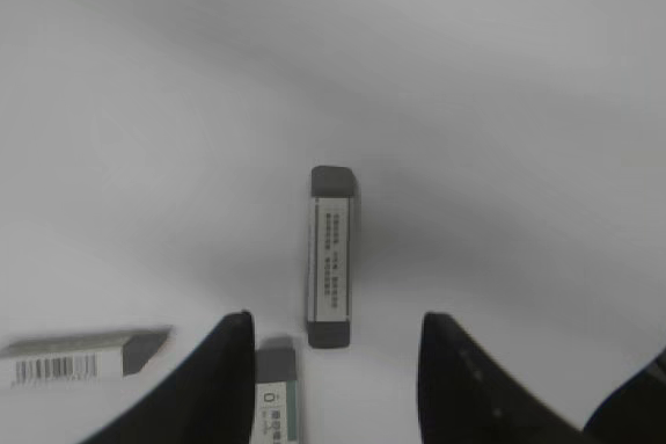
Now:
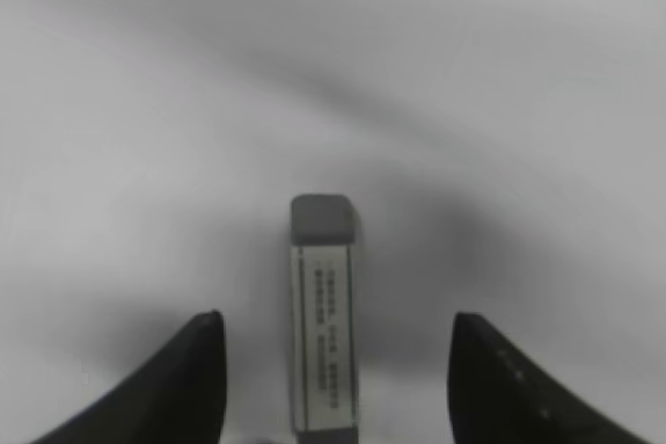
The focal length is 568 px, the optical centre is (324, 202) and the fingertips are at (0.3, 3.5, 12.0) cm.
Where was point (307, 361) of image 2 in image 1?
[317, 274]
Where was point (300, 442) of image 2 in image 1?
[310, 330]
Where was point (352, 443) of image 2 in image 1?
[346, 333]
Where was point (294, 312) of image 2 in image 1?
[310, 241]
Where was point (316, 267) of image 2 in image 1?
[327, 211]
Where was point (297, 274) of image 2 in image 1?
[313, 215]
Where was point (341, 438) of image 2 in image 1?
[338, 329]
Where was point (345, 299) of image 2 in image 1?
[345, 233]
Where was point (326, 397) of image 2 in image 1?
[329, 299]
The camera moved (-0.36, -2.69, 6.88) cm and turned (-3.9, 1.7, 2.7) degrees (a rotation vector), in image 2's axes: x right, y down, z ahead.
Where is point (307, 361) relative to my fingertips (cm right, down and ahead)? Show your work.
Match in image 1: (317, 274)
Lens distortion: small
Corrected for the turn = (317, 274) rotated by (3.9, -1.7, -2.7) degrees = (303, 236)
Shift in y = 236 - 361 = -125 px
Pixels from centre = 236 - 202 = 34 px
Depth = (focal length * move down - pixels from centre * move ahead) / shift = (568 * (-2.69) - 34 * 6.88) / (-125) = (-1527.92 - 233.92) / (-125) = -1761.84 / (-125) = 14.1 cm
Right of the camera = (x - centre x) * depth / focal length = (307 - 324) * 14.1 / 568 = -0.4 cm
Down from the camera = (y - centre y) * depth / focal length = (361 - 202) * 14.1 / 568 = 3.9 cm
From the fingertips = (right, down, depth) - fingertips = (-0.4, 3.9, 14.1) - (0.3, 3.5, 12.0) = (-0.7, 0.4, 2.1) cm
Is that point where the fingertips would close? no
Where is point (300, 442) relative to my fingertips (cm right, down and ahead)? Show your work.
Match in image 1: (310, 330)
Lens distortion: small
Corrected for the turn = (310, 330) rotated by (3.9, -1.7, -2.7) degrees = (298, 291)
Shift in y = 291 - 442 = -151 px
Pixels from centre = 291 - 202 = 89 px
Depth = (focal length * move down - pixels from centre * move ahead) / shift = (568 * (-2.69) - 89 * 6.88) / (-151) = (-1527.92 - 612.32) / (-151) = -2140.24 / (-151) = 14.2 cm
Right of the camera = (x - centre x) * depth / focal length = (300 - 324) * 14.2 / 568 = -0.6 cm
Down from the camera = (y - centre y) * depth / focal length = (442 - 202) * 14.2 / 568 = 6.0 cm
From the fingertips = (right, down, depth) - fingertips = (-0.6, 6.0, 14.2) - (0.3, 3.5, 12.0) = (-0.9, 2.5, 2.2) cm
Is that point where the fingertips would close? no
